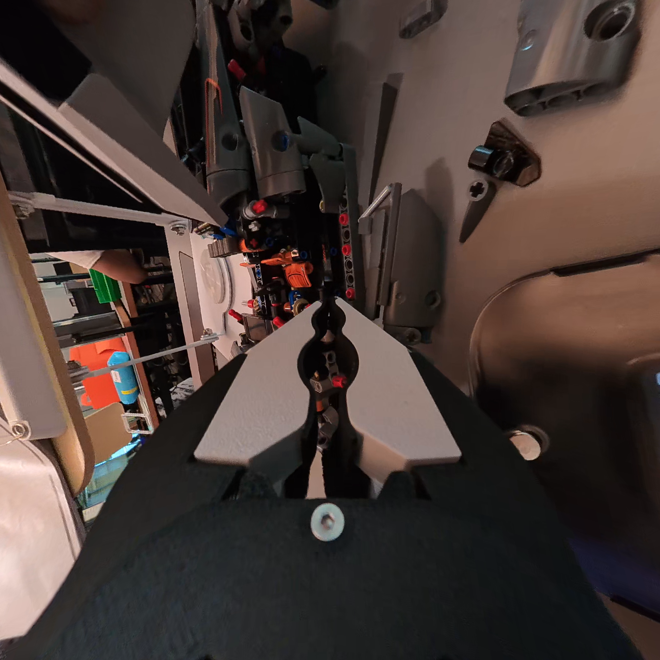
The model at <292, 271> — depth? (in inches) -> 6.6 inches
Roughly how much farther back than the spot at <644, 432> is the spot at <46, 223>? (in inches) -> 27.2 inches
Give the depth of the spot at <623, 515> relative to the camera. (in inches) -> 3.2 inches
